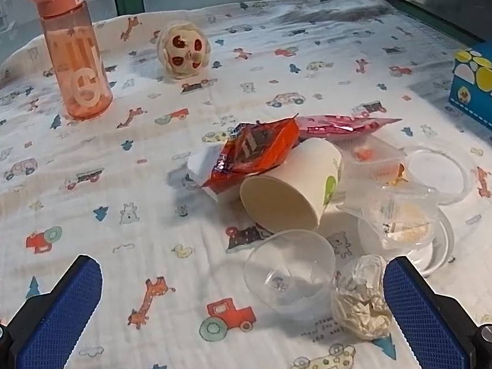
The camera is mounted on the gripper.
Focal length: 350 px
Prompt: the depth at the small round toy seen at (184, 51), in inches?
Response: 19.5 inches

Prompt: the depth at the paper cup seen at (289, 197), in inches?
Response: 11.0 inches

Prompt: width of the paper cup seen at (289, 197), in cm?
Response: 5.8 centimeters

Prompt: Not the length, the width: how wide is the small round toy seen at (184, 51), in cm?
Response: 7.7 centimeters

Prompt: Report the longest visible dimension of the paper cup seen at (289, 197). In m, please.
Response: 0.095 meters

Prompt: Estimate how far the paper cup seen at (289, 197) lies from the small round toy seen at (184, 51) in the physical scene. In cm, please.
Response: 31.3 centimeters

